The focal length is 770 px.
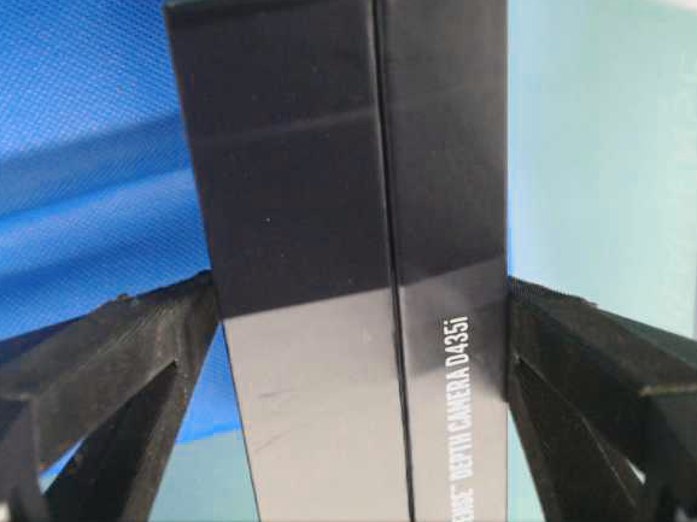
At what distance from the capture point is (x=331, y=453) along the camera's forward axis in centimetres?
14.6

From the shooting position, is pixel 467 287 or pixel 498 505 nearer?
pixel 467 287

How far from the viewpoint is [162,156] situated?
0.21 m

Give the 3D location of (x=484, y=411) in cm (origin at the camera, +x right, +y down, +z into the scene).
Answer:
(2.6, 2.9, 14.7)

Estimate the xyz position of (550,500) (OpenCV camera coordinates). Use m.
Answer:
(0.033, 0.039, 0.125)

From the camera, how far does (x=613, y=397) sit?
0.10 m

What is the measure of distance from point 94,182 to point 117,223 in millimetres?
13

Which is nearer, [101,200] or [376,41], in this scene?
[376,41]

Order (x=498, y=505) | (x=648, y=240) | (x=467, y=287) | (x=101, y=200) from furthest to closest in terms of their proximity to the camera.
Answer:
1. (x=648, y=240)
2. (x=101, y=200)
3. (x=498, y=505)
4. (x=467, y=287)

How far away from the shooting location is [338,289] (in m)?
0.13

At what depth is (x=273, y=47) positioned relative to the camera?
112 mm

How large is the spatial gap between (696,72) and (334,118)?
148 millimetres

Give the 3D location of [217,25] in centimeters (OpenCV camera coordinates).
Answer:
(-1.9, -3.4, 10.9)

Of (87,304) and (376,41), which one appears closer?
(376,41)

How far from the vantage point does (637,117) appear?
22.2 centimetres

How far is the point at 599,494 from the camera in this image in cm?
12.4

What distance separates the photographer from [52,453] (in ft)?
0.32

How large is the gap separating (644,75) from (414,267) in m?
0.12

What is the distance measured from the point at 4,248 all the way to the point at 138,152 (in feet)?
0.15

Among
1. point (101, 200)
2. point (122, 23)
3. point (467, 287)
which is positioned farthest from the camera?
point (101, 200)

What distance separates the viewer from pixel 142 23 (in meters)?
0.19

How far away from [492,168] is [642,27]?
11.4 cm

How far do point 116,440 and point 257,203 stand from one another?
4.9 cm
